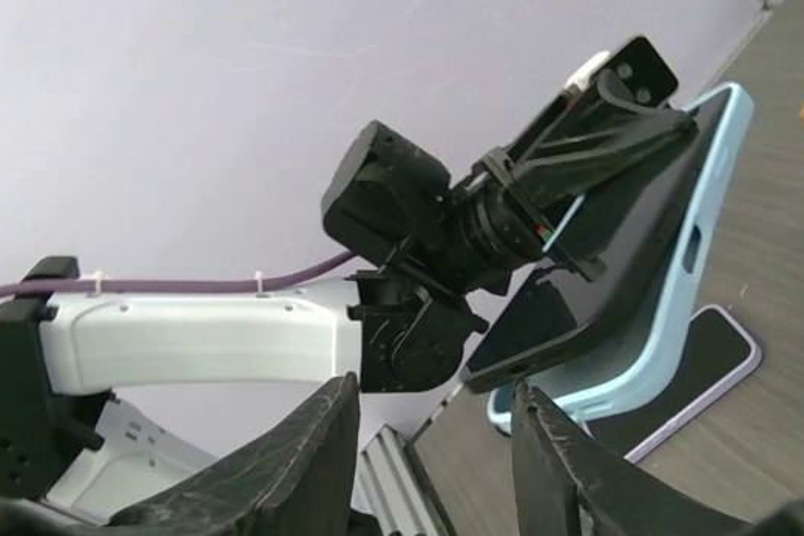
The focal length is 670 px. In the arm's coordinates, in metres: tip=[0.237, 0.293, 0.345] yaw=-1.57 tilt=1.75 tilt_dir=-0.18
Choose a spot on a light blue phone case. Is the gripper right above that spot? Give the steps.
Light blue phone case: at (607, 382)
Spot straight below the gripper: below the image
Gap right in the image: about 0.015 m
Gap up in the image: about 0.038 m
Image right, in the arm's axes = (cos(yaw), sin(yaw)) = (cos(-1.57), sin(-1.57)) = (0.001, -1.000)
Image up, in the arm's axes = (-sin(yaw), cos(yaw)) = (1.000, 0.001)
Move = gap right * image right + gap up * image up = 0.015 * (0.001, -1.000) + 0.038 * (1.000, 0.001) = (0.038, -0.015) m
Goal = tip + move = (0.237, 0.293) + (0.038, -0.015) = (0.275, 0.278) m
Length of the move = sqrt(0.038^2 + (-0.015)^2) = 0.041 m
Lined up (within 0.02 m)? 0.041 >= 0.02, so no
